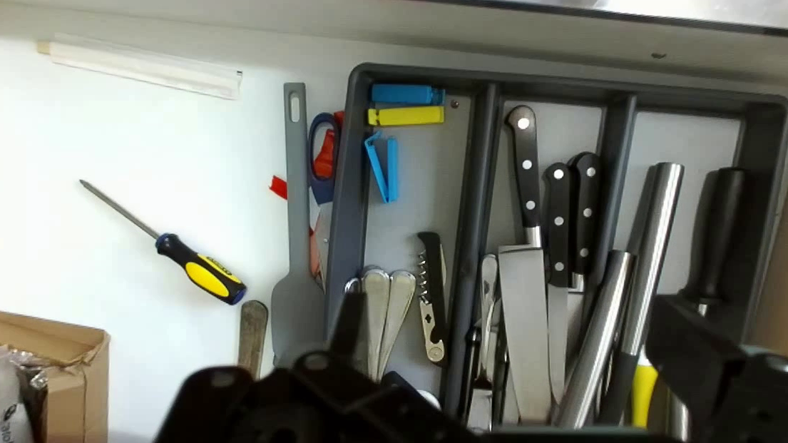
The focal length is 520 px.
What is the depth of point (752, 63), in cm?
35.8
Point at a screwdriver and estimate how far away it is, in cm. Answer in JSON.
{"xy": [211, 277], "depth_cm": 50.0}
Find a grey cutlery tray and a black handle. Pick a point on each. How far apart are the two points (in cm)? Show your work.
Grey cutlery tray: pixel (597, 114), depth ≈ 43.2 cm
Black handle: pixel (724, 185), depth ≈ 41.3 cm
Gap across the image ≈ 11.1 cm
Depth gap = 43.2 - 41.3 = 1.9 cm
Distance = sqrt(gap across the image^2 + depth gap^2) = sqrt(11.1^2 + 1.9^2) = 11.3 cm
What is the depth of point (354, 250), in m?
0.469
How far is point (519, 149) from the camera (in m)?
0.432
